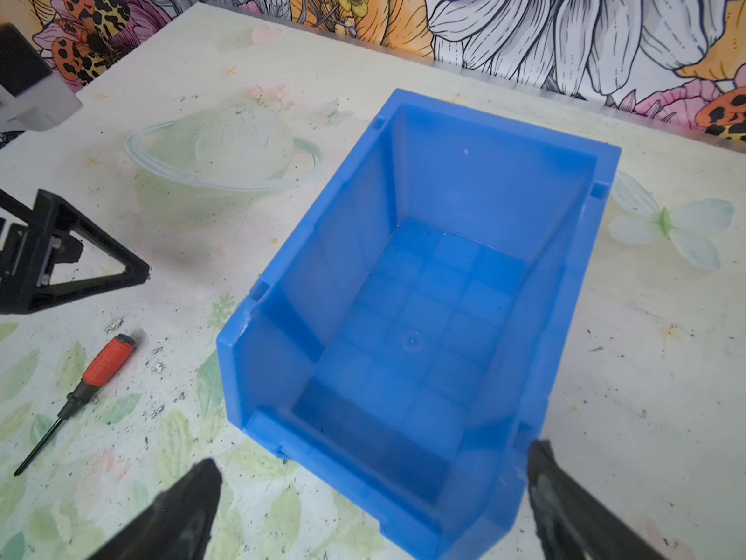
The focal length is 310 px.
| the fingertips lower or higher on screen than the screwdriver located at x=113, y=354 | lower |
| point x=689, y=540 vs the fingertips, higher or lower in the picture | lower |
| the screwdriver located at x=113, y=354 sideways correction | 22.3 centimetres to the left |
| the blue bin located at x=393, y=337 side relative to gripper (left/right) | right |
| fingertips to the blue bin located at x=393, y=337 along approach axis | 16.1 centimetres |
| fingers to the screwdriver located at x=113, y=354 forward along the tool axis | 16.1 centimetres |
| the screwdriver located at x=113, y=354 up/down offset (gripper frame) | 7.8 centimetres down |
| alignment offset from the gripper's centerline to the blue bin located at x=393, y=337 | 1.9 centimetres to the right / 6.3 centimetres down |
